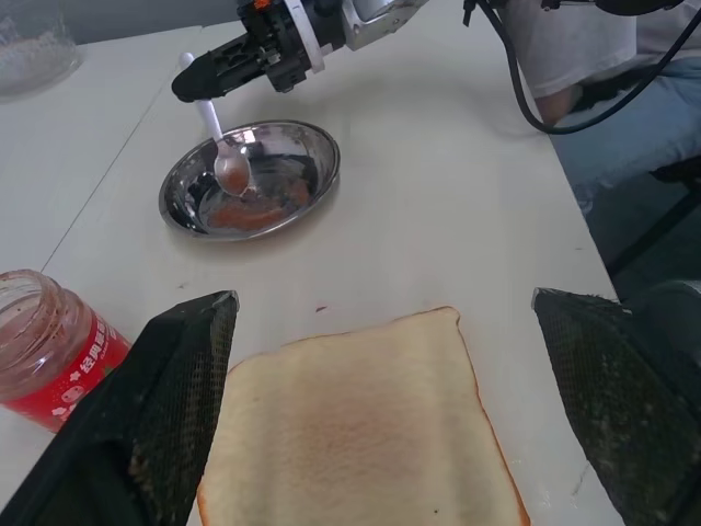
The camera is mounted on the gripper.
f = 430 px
1. what's the real distance the spot at pixel (388, 292) to the spot at pixel (374, 466)
Measure in m. Use a full sentence.
The spot at pixel (388, 292) and the spot at pixel (374, 466) sit about 0.100 m from each other.
2. Could you tell me how far apart the spot at pixel (514, 233) and the spoon located at (225, 152) really are? Measure in m. Use a full sentence.
The spot at pixel (514, 233) and the spoon located at (225, 152) are 0.222 m apart.
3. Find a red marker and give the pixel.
No red marker in view, so I can't say.
